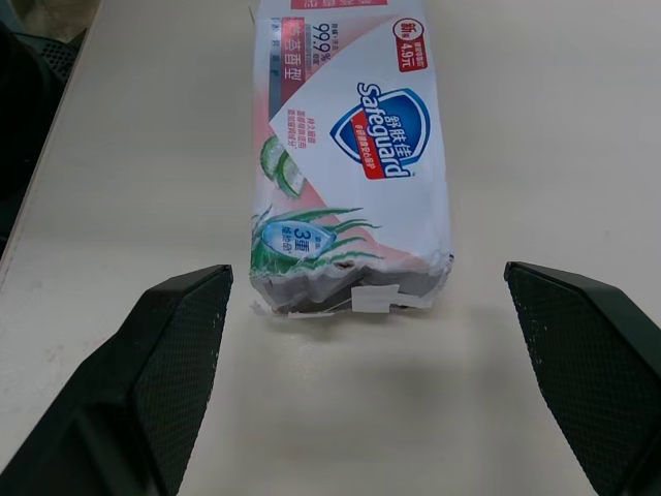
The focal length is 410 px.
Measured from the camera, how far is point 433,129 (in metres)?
0.119

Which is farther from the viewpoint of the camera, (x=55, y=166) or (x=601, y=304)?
(x=55, y=166)

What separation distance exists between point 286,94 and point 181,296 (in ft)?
0.252

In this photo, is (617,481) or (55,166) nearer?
(617,481)

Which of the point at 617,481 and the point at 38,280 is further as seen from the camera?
the point at 38,280

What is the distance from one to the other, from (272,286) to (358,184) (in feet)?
0.119

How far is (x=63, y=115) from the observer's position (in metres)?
0.171

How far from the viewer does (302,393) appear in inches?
4.81

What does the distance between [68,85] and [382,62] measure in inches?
5.64

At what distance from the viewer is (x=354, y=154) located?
0.380 feet

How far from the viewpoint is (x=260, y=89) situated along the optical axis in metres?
0.124

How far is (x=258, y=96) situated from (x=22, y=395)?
0.378ft

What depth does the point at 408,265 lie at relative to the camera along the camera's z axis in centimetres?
10.3

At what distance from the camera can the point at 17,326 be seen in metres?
0.129

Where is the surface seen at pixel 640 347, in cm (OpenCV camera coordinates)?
(4.7, 1.5, 6.1)

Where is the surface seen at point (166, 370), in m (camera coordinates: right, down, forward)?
(-0.027, 0.020, 0.066)

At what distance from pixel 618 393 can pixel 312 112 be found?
0.100 metres

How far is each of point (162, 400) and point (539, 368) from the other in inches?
3.02

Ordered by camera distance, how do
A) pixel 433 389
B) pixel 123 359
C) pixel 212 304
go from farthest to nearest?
pixel 433 389 > pixel 212 304 > pixel 123 359

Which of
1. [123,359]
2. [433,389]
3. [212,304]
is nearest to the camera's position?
[123,359]

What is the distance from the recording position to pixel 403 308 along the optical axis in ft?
0.407

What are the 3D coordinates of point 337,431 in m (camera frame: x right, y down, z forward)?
(0.001, 0.053, 0.118)

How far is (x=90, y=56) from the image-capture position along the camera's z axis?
0.184 meters
